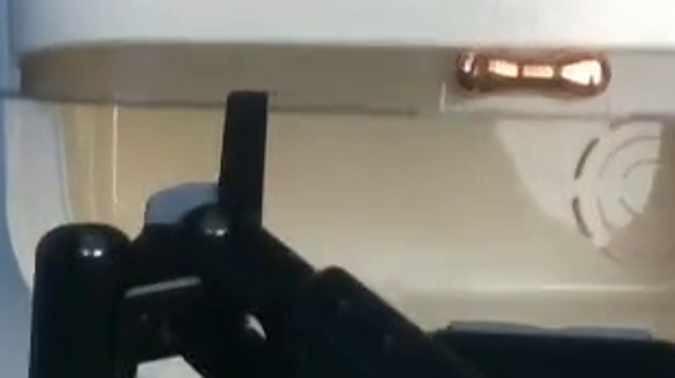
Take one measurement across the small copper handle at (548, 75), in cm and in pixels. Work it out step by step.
Actual size ≈ 4.4 cm
Endpoints: (455, 73), (610, 77)
Size in pixels = √((610 - 455)² + (77 - 73)²) = 155 px
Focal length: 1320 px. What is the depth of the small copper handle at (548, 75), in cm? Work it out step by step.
Depth = focal length × actual size / size in pixels = 1320 × 4.4 / 155 = 37.5 cm
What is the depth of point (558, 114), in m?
0.38
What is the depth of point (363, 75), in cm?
37.4
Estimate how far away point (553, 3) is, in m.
0.37
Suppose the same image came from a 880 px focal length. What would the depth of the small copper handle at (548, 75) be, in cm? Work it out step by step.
Depth = focal length × actual size / size in pixels = 880 × 4.4 / 155 = 25.0 cm
